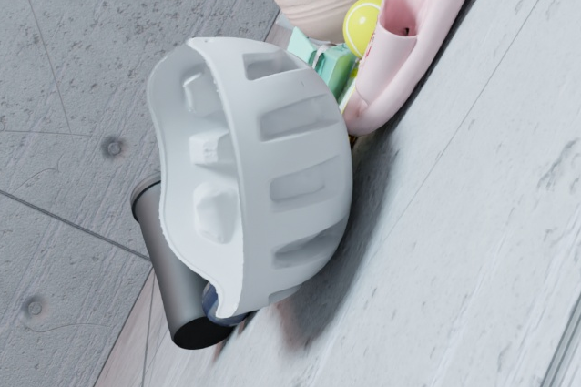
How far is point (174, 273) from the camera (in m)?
0.962
